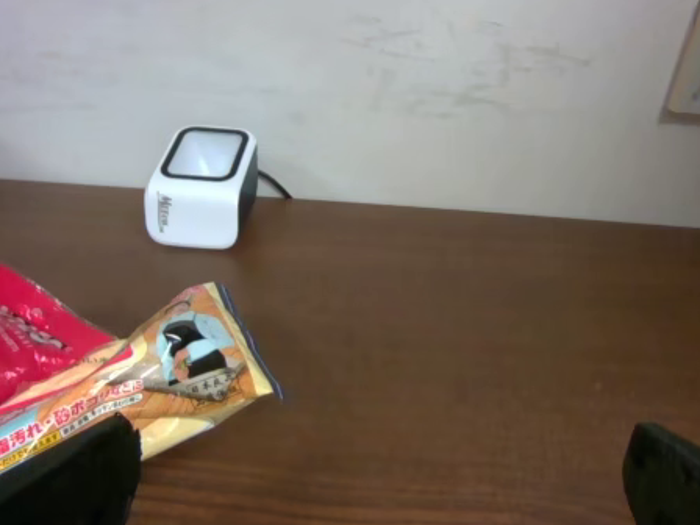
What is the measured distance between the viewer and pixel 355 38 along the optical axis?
0.544 m

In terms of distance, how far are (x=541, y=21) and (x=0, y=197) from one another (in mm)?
633

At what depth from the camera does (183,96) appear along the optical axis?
1.918ft

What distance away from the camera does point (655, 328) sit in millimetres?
426

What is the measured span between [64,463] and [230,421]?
255 millimetres

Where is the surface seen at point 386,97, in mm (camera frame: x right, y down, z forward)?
(43, -187, 573)

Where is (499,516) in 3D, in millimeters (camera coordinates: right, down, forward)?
(80, 136, 267)

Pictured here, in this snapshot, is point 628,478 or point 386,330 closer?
point 628,478

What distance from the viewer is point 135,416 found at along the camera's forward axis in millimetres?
277

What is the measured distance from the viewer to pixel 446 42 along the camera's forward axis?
1.776 ft

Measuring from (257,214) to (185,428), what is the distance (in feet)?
1.127

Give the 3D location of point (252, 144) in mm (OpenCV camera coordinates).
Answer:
(-103, -126, 546)

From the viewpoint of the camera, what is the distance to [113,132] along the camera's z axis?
610mm

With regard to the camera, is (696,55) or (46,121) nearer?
(696,55)

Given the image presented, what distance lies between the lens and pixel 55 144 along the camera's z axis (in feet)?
2.038

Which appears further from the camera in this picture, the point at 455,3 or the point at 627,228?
the point at 627,228

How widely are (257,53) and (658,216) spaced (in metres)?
0.531

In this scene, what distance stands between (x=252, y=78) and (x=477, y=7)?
25.6 centimetres

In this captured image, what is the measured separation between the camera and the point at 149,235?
0.533 metres

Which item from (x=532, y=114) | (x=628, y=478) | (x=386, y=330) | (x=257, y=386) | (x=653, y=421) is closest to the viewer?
(x=628, y=478)

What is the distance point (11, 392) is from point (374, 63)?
44.9cm

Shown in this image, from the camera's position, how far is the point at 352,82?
1.862 feet

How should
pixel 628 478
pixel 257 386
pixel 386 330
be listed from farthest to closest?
pixel 386 330 > pixel 257 386 > pixel 628 478
